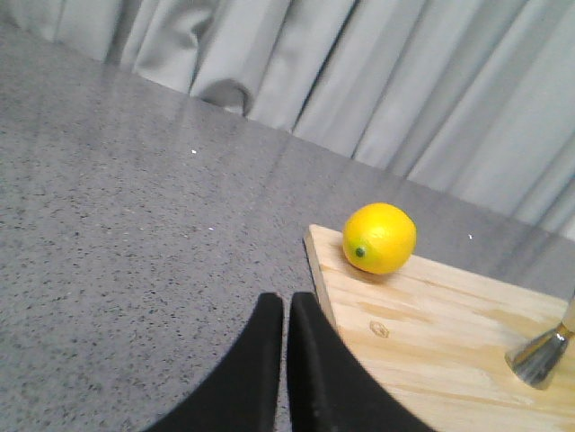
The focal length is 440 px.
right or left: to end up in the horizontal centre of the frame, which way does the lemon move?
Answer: Left.
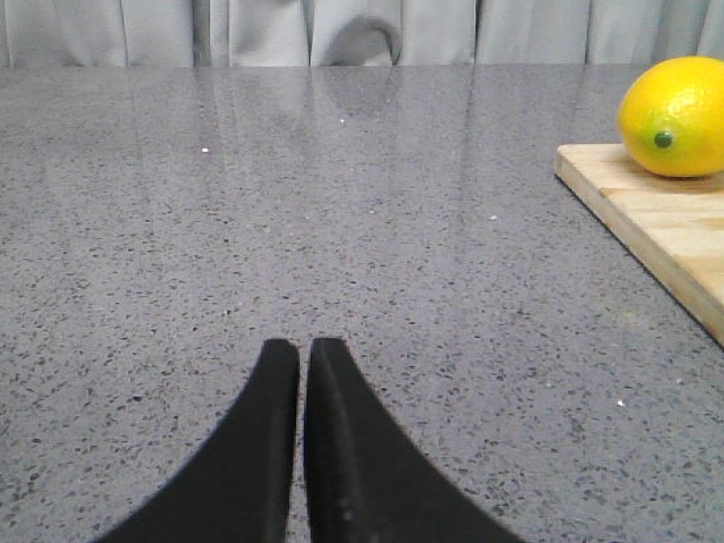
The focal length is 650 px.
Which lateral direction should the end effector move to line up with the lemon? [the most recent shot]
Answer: Right.
